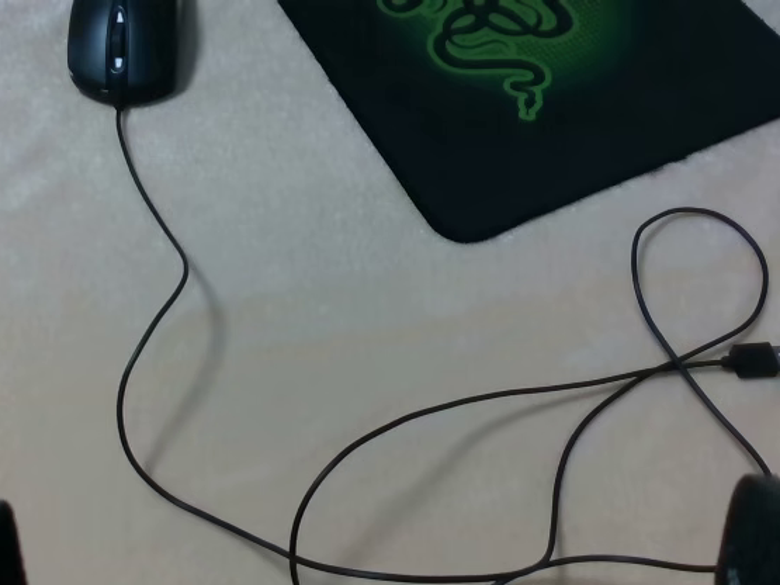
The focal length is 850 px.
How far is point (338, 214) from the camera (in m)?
0.427
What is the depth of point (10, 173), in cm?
43.8
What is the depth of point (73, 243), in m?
0.416
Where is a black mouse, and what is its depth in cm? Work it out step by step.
Pixel: (122, 41)
Edges: (68, 53), (176, 53)
Span in pixels = 176 − 68 = 108 px
Real span ≈ 5.7 cm
Depth = focal length × real span / span in pixels = 850 × 5.7 / 108 = 44.9 cm
